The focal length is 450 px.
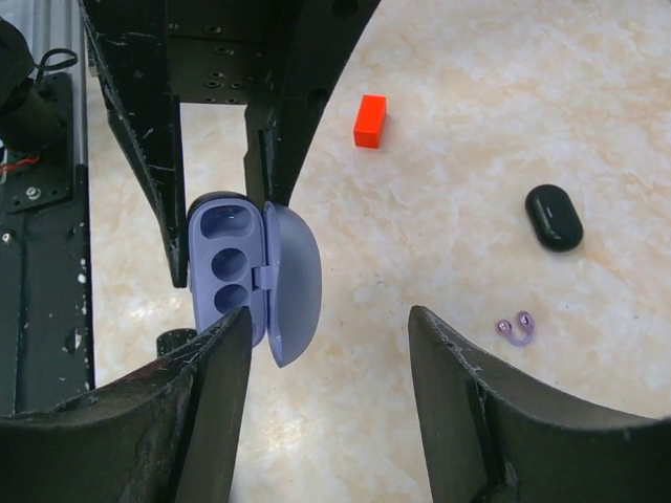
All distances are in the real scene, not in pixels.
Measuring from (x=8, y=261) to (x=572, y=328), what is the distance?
53.4cm

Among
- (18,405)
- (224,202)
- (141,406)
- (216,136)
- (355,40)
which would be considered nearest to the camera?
(141,406)

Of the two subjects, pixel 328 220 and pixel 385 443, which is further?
pixel 328 220

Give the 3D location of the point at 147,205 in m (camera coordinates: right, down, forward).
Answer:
(-0.196, -0.047, 0.474)

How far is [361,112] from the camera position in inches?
18.36

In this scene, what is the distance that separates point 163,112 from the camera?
0.450 feet

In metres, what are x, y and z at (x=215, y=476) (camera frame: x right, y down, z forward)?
(-0.027, 0.050, 0.101)

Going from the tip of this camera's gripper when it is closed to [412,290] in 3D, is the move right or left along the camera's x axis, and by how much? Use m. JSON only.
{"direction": "right", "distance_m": 0.070}

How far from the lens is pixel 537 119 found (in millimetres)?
471

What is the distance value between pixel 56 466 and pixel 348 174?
0.431m

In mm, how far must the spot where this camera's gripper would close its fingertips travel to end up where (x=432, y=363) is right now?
46

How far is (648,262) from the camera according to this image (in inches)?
15.37

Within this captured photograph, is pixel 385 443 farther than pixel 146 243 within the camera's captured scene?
No

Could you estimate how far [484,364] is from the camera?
0.094m

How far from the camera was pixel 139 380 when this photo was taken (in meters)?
0.085

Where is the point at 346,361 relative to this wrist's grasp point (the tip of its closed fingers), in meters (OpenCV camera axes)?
(0.011, 0.070, 0.232)

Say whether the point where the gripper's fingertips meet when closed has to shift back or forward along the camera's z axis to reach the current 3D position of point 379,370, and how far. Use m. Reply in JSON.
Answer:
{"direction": "forward", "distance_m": 0.226}

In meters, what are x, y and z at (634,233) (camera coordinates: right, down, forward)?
(0.272, -0.017, 0.404)

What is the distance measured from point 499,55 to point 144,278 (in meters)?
0.457

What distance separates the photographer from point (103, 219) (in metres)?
0.473

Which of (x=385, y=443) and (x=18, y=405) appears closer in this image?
(x=385, y=443)

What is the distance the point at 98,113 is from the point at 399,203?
38.0cm

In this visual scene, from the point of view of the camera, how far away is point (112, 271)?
444mm

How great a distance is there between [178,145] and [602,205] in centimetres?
40.5

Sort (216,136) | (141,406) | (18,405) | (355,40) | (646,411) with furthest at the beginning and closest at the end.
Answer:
(216,136) > (18,405) > (646,411) > (355,40) > (141,406)

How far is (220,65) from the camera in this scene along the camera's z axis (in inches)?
6.49

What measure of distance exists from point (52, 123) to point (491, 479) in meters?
0.581
